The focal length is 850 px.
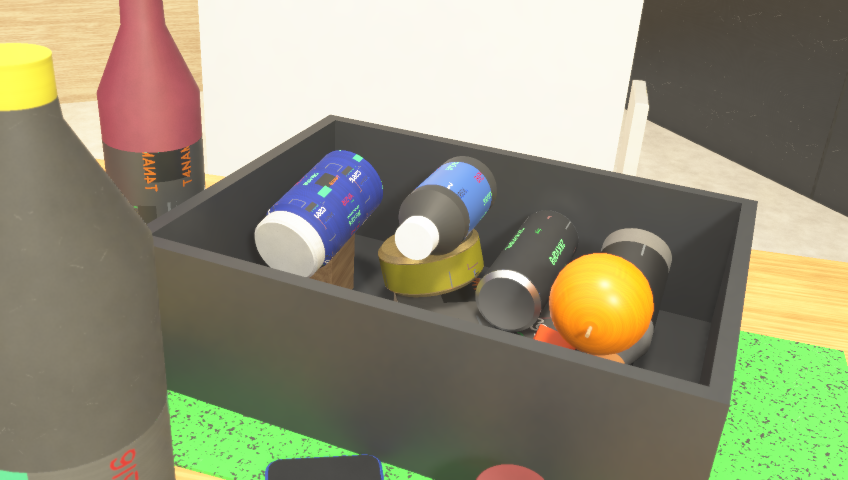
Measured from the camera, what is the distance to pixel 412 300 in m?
0.700

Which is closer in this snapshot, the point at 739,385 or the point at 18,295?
the point at 18,295

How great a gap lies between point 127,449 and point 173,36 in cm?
333.4

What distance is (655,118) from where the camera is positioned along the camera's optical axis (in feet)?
11.757

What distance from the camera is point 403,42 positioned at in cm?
169.2

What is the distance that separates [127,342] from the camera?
0.337 m

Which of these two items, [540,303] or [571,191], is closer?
[540,303]

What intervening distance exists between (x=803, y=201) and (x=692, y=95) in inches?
26.12

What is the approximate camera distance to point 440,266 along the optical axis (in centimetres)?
66.8

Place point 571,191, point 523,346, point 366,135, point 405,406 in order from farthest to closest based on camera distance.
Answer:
point 366,135
point 571,191
point 405,406
point 523,346

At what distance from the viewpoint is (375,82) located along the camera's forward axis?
1.740 meters

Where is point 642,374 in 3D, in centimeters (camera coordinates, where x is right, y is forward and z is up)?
(12.3, 47.8, -7.6)

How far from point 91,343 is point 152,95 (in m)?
0.343

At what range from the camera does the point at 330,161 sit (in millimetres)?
699

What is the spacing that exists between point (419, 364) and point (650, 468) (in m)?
0.149

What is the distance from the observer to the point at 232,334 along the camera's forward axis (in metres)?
0.580

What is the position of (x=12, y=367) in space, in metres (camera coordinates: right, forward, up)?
(-0.152, 0.313, -0.047)
